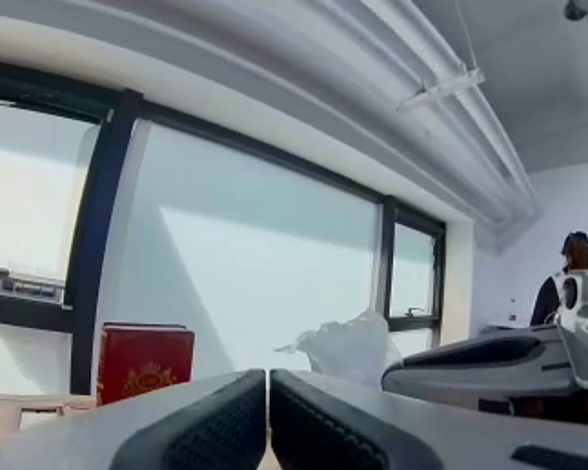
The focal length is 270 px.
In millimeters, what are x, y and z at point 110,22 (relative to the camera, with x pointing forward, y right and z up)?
(650, -585, 708)

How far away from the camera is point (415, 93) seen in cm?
112.9

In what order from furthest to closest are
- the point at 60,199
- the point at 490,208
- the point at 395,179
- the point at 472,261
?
the point at 490,208 → the point at 472,261 → the point at 395,179 → the point at 60,199

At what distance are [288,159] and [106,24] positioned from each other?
996 mm

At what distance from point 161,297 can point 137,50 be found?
3.045ft

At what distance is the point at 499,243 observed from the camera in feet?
8.833

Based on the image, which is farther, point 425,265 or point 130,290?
point 425,265

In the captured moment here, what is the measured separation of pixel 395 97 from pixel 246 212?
0.880m

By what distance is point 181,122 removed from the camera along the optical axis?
1.075 m

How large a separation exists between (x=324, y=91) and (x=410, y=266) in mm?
1461

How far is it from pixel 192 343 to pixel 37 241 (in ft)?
2.960

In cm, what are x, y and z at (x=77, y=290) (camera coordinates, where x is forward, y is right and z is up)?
(77.4, -74.6, -19.5)

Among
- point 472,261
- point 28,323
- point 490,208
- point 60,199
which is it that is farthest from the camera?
point 490,208

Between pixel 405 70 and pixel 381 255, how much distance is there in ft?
3.742

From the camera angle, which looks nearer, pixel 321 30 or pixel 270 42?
pixel 321 30

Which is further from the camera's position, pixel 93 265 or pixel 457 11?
pixel 457 11

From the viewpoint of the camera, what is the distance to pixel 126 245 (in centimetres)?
96.3

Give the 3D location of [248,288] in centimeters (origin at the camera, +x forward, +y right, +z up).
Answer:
(127.4, -21.4, -25.6)

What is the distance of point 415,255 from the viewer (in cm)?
212.0

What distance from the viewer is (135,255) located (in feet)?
3.220

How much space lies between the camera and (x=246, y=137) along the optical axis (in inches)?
49.57

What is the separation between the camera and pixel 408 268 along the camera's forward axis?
204.1 centimetres

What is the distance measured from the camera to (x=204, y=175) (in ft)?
3.861
